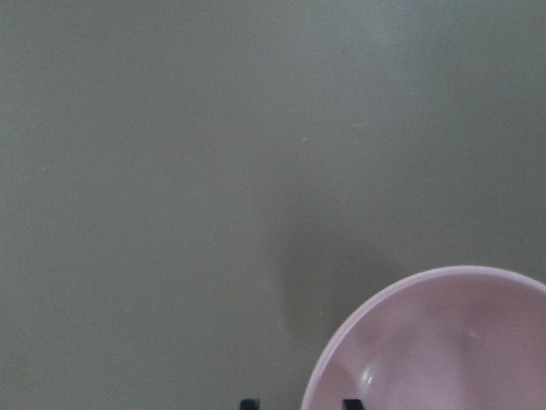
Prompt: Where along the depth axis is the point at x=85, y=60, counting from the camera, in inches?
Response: 8.7 in

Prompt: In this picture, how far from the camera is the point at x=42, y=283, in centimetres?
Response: 19.6 cm

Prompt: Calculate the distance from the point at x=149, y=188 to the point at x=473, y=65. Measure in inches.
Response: 7.9 in

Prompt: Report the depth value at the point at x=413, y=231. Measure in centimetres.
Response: 21.3 cm

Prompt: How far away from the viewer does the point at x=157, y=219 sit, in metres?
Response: 0.206 m

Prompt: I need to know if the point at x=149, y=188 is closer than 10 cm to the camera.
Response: no

